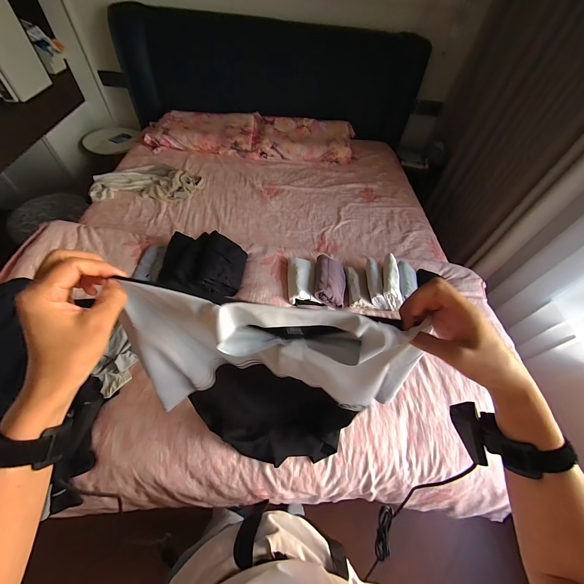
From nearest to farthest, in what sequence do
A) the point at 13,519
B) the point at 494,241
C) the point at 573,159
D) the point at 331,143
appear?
the point at 13,519, the point at 573,159, the point at 494,241, the point at 331,143

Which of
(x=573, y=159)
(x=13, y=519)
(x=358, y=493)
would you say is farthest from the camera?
(x=573, y=159)

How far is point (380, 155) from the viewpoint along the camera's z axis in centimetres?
192.0

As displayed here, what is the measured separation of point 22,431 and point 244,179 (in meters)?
1.585

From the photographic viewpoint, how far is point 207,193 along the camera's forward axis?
1.469 m

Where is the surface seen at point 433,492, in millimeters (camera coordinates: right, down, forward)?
(439, 623, 817)

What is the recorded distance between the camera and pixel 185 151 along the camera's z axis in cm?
173.2

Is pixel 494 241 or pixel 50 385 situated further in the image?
pixel 494 241

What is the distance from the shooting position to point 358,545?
3.829 ft

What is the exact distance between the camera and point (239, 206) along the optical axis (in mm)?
1436

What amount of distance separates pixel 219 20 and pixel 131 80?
77.1 cm

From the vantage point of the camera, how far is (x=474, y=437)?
316 millimetres

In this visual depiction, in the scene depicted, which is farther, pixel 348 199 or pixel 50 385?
pixel 348 199

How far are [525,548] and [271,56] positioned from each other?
2878 millimetres

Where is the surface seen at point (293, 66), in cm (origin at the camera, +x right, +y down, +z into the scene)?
(0.9, -183.6, 214.5)

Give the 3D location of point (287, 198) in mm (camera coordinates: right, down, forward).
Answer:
(-28, -536, 1509)

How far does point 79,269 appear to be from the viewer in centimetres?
24.4

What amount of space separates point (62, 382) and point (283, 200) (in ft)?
4.615

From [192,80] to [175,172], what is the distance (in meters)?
1.138

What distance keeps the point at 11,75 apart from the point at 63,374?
2.471 meters

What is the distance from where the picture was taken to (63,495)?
2.410ft

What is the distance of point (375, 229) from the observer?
142.8 centimetres

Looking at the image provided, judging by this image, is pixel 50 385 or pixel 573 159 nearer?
pixel 50 385
